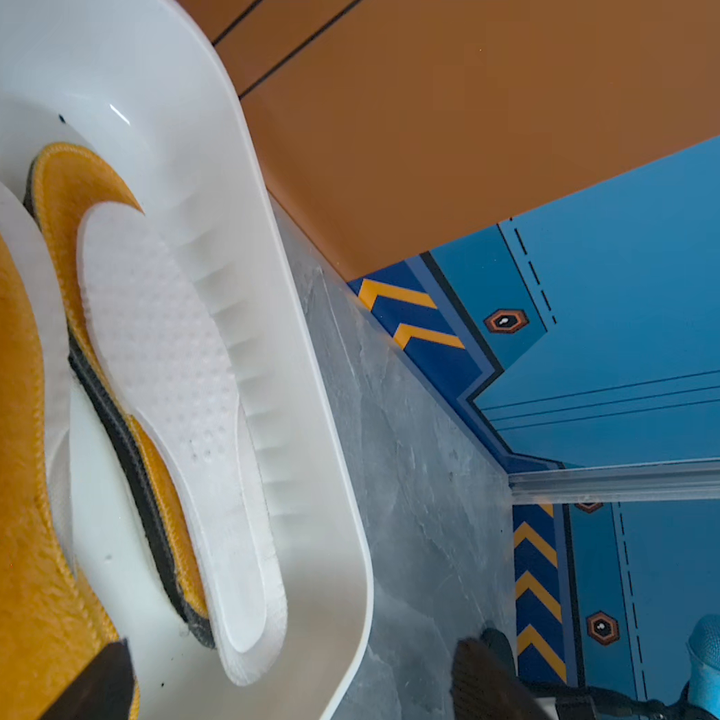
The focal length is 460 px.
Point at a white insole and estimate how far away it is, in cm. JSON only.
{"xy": [157, 341], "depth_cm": 23.0}
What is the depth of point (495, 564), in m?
0.685
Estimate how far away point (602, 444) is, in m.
0.715
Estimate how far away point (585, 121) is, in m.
0.322
